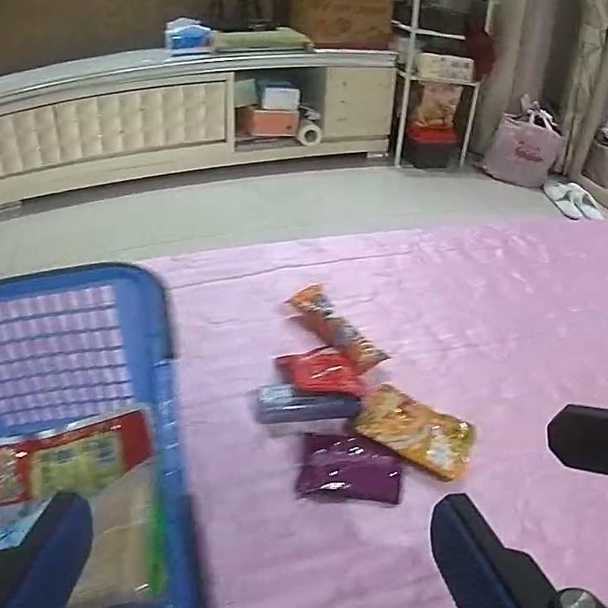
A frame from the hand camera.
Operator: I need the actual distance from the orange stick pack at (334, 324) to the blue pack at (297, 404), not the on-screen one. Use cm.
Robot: Around 8.8 cm
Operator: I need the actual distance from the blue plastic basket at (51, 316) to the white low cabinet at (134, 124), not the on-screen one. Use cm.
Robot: Around 132.2 cm
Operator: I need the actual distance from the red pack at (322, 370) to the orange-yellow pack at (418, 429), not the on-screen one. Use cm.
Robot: Around 8.5 cm
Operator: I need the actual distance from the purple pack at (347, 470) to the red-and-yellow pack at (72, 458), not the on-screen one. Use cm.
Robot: Around 19.1 cm
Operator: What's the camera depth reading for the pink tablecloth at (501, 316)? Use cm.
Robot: Around 47.4 cm
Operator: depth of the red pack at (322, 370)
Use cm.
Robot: Around 38.6 cm
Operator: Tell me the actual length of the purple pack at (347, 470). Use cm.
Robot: Around 7.5 cm
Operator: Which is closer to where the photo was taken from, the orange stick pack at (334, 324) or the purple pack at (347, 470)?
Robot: The purple pack
